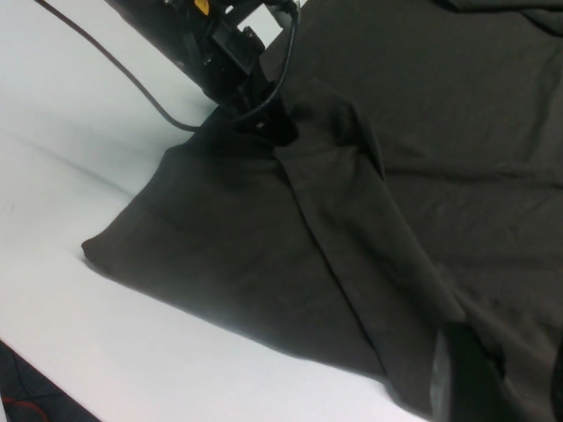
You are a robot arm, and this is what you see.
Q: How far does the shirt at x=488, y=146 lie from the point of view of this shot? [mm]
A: 488 millimetres.
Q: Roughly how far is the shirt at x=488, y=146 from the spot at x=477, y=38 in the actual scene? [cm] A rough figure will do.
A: 15 centimetres.
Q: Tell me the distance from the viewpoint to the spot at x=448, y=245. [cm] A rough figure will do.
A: 44 centimetres.
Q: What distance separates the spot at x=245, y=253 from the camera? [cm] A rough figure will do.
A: 48 centimetres.
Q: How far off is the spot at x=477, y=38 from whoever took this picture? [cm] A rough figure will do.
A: 57 centimetres.
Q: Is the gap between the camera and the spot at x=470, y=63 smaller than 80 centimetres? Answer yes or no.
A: Yes.
